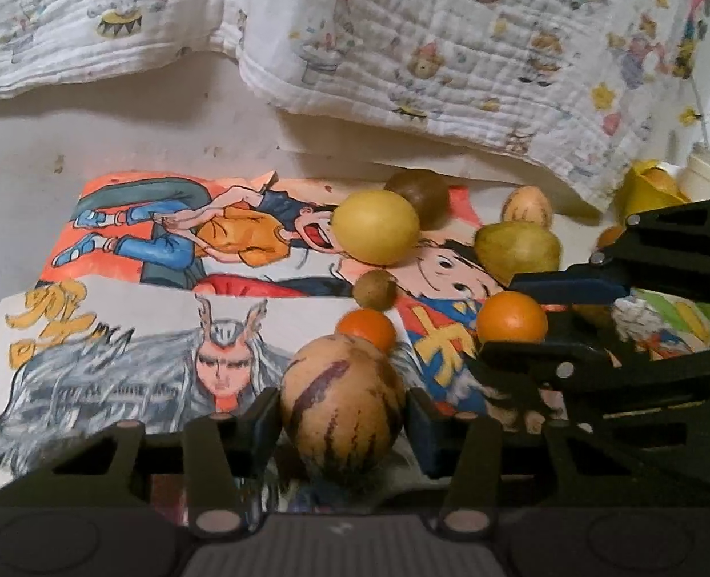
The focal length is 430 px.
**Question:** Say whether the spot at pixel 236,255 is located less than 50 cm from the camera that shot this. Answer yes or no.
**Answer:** Yes

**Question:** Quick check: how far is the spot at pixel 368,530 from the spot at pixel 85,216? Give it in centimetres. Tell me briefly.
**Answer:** 32.3 cm

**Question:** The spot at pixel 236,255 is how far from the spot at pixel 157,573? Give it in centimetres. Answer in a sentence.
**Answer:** The distance is about 26.4 cm.

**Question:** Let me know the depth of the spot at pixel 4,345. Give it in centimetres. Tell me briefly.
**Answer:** Looks like 16.5 cm.

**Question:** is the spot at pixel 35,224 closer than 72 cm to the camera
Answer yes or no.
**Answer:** Yes

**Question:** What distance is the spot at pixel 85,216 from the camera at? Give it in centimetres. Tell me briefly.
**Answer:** Close to 28.0 cm.

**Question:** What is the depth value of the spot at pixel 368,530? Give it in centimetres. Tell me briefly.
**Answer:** 5.6 cm, roughly.

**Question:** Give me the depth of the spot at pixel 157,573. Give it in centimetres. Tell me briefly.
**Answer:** Looks like 4.2 cm.

